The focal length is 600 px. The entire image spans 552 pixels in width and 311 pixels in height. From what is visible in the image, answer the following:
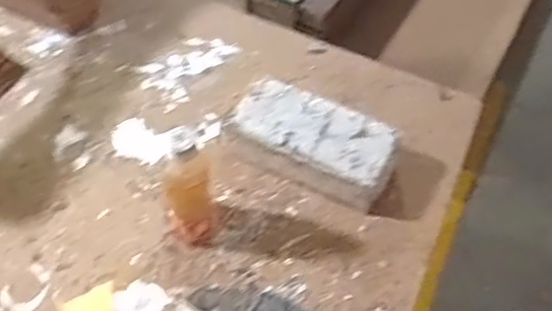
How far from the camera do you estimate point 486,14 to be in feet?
7.748

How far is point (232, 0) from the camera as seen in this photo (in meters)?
1.884

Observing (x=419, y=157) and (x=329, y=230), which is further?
(x=419, y=157)

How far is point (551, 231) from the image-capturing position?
1.790 meters

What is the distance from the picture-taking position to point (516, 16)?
91.65 inches

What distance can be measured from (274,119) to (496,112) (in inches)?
66.66

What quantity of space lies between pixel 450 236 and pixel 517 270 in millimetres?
223

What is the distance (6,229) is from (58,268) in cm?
8.7

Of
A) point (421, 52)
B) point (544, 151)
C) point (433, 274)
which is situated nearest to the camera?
point (433, 274)

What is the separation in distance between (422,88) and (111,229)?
1.539ft

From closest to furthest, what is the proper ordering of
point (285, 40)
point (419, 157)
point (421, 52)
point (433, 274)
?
point (419, 157) < point (285, 40) < point (433, 274) < point (421, 52)

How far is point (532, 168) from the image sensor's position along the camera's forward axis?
222.4cm

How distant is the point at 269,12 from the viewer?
1.851m

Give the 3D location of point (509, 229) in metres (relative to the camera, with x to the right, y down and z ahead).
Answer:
(0.701, 0.221, 1.799)

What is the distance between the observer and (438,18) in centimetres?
244.9

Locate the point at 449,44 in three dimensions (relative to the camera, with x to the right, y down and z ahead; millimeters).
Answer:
(704, -450, 2441)

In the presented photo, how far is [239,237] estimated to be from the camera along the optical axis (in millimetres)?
740

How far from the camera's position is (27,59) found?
0.908 meters

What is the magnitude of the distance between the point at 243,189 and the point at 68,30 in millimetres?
373

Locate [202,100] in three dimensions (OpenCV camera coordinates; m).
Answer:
(-0.103, -0.078, 0.852)

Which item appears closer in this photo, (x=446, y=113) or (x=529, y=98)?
(x=446, y=113)

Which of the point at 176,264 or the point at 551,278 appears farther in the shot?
the point at 551,278

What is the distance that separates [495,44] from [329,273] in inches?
75.08
